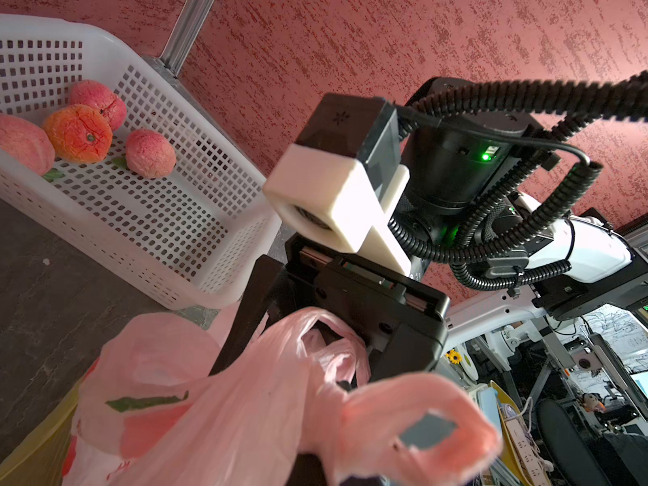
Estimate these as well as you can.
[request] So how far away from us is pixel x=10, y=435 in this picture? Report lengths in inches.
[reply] Around 8.9in
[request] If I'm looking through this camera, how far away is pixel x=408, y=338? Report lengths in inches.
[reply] Around 4.8in
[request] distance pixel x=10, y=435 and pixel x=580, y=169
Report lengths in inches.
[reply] Around 16.6in
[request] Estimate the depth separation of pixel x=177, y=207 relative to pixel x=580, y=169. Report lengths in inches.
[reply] Around 12.7in
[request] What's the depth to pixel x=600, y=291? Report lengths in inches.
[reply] Around 12.3in
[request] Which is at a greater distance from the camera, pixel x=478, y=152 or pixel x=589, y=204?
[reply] Pixel x=589, y=204
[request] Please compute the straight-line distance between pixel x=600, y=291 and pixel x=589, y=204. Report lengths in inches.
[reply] Around 17.5in
